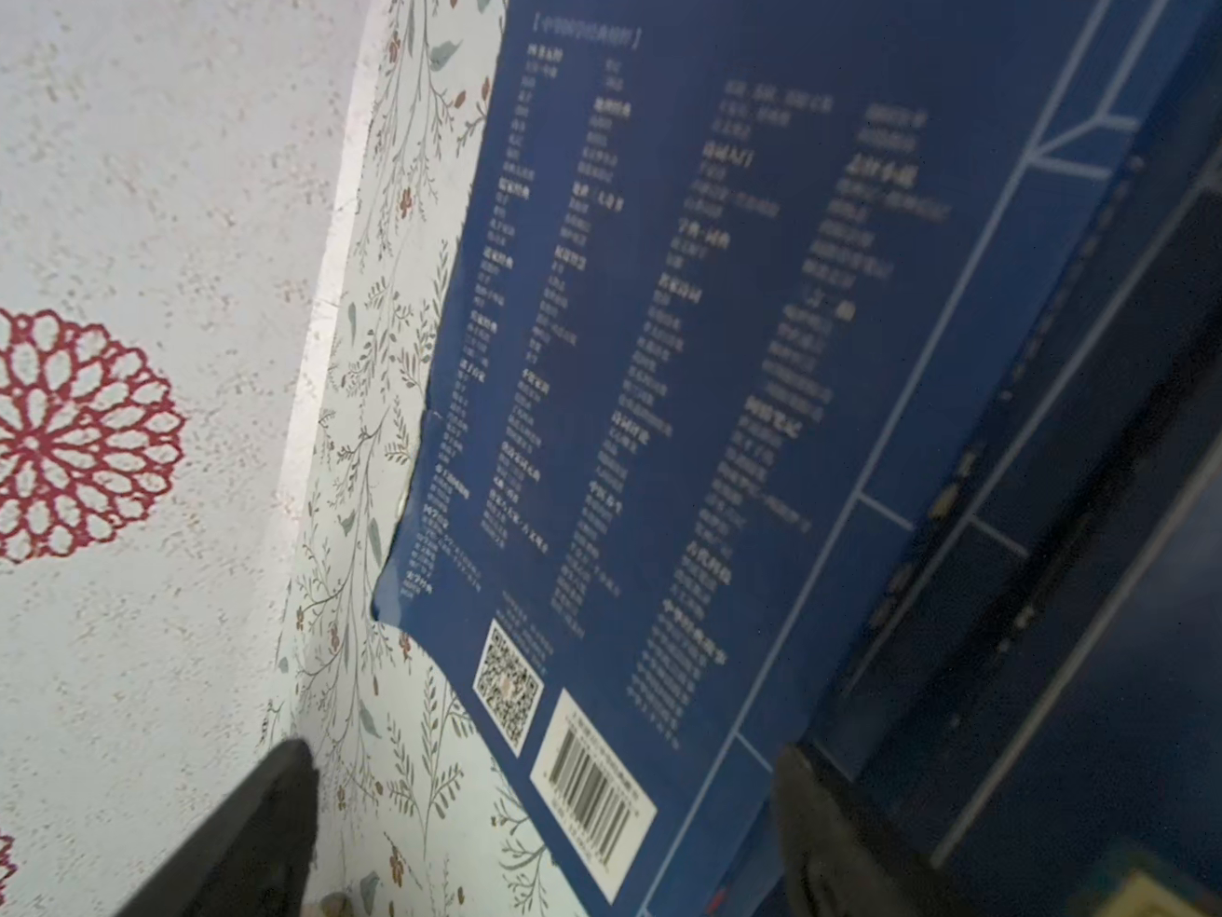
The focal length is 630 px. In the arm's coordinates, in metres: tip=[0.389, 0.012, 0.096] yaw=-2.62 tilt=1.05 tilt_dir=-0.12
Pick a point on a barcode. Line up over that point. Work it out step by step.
Barcode: pixel (592, 786)
Where the gripper would land: (727, 722)
Offset right in the image ≈ -0.037 m
Offset up in the image ≈ -0.024 m
Image right, in the arm's axes = (cos(yaw), sin(yaw)) = (cos(-2.62), sin(-2.62)) = (-0.867, -0.498)
Image up, in the arm's axes = (-sin(yaw), cos(yaw)) = (0.498, -0.867)
Move = offset right × image right + offset up × image up = -0.037 × (-0.867, -0.498) + (-0.024) × (0.498, -0.867) = (0.020, 0.039) m
Target = tip + move = (0.389, 0.012) + (0.020, 0.039) = (0.409, 0.051) m
Distance to move = √(0.020² + 0.039²) = 0.044 m
Lined up before moving (within 0.02 m)? 0.044 ≥ 0.02, so no
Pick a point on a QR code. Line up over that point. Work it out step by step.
QR code: pixel (508, 687)
Where the gripper would land: (727, 722)
Offset right in the image ≈ -0.070 m
Offset up in the image ≈ -0.011 m (measured in the arm's xy plane; from this camera angle, the point appears above the landing spot)
Image right, in the arm's axes = (cos(yaw), sin(yaw)) = (cos(-2.62), sin(-2.62)) = (-0.867, -0.498)
Image up, in the arm's axes = (-sin(yaw), cos(yaw)) = (0.498, -0.867)
Move = offset right × image right + offset up × image up = -0.070 × (-0.867, -0.498) + (-0.011) × (0.498, -0.867) = (0.055, 0.044) m
Target = tip + move = (0.389, 0.012) + (0.055, 0.044) = (0.444, 0.056) m
Distance to move = √(0.055² + 0.044²) = 0.070 m
Lined up before moving (within 0.02 m)? 0.070 ≥ 0.02, so no
